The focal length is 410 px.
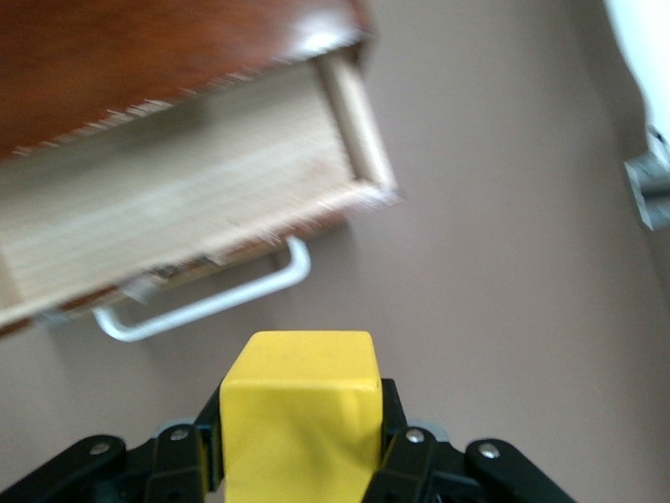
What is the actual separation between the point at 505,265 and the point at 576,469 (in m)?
0.276

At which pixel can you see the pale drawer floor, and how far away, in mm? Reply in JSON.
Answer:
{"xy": [178, 214], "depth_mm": 339}

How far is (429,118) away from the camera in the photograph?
0.477 m

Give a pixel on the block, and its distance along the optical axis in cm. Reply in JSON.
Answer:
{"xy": [300, 414], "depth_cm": 12.8}

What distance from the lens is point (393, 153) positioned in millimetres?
476

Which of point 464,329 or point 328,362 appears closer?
point 328,362

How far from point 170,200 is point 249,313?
178 millimetres

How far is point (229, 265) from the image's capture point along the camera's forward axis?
1.526 ft

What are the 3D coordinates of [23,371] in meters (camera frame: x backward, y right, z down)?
(-0.453, -0.355, 0.133)

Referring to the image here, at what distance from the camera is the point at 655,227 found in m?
0.503

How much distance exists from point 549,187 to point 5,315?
54.4cm

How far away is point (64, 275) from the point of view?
334 millimetres

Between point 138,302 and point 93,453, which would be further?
point 138,302

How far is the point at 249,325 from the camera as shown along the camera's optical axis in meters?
0.470

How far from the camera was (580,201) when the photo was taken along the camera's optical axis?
0.495 meters

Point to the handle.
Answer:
(209, 304)

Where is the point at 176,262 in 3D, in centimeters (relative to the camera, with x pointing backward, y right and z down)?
(-27.9, -11.1, 0.6)

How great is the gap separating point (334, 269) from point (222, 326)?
0.476 feet

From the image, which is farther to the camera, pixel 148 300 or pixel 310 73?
pixel 148 300

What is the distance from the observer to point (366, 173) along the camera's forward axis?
0.326m
